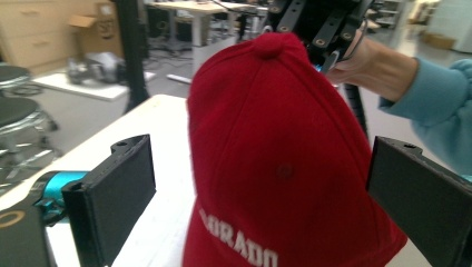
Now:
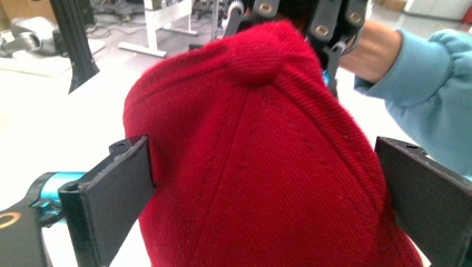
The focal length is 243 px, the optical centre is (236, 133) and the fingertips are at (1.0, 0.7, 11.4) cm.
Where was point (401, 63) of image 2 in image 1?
[418, 85]
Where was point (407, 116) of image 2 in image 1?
[431, 135]
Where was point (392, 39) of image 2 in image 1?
[409, 64]
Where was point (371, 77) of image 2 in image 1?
[392, 96]
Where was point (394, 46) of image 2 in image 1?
[411, 69]
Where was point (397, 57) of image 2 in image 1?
[415, 79]
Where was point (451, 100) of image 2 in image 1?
[470, 120]
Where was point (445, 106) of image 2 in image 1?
[465, 125]
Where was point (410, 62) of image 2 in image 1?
[427, 84]
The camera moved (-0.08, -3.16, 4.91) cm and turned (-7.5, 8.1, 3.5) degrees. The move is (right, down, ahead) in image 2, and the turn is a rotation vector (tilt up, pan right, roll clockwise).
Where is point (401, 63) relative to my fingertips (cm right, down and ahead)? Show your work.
Match in image 1: (418, 85)
Lens distortion: small
With the camera's turn undone = (418, 85) rotated by (7.5, -8.1, -3.5) degrees = (371, 47)
Disparity in x = 371 - 401 = -30 px
Pixels from centre = 371 - 236 = 135 px
Depth = (focal length × move right - pixels from centre × move ahead) / disparity = (243 × (-0.08) - 135 × 4.91) / (-30) = (-19.44 - 662.85) / (-30) = -682.29 / (-30) = 22.7 cm
Right of the camera ≈ 15.6 cm
Down from the camera ≈ -6.6 cm
From the fingertips = (right, down, depth) - fingertips = (15.6, -6.6, 22.7) - (1.0, 0.7, 11.4) = (14.6, -7.3, 11.3) cm
If I closed now, would that point be between the fingertips? no
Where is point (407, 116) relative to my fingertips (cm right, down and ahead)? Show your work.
Match in image 1: (431, 135)
Lens distortion: small
With the camera's turn undone = (431, 135) rotated by (7.5, -8.1, -3.5) degrees = (380, 94)
Disparity in x = 380 - 407 = -27 px
Pixels from centre = 380 - 236 = 144 px
Depth = (focal length × move right - pixels from centre × move ahead) / disparity = (243 × (-0.08) - 144 × 4.91) / (-27) = (-19.44 - 707.04) / (-27) = -726.48 / (-27) = 26.9 cm
Right of the camera ≈ 19.3 cm
Down from the camera ≈ -1.9 cm
From the fingertips = (right, down, depth) - fingertips = (19.3, -1.9, 26.9) - (1.0, 0.7, 11.4) = (18.3, -2.6, 15.5) cm
If I closed now, would that point be between the fingertips? no
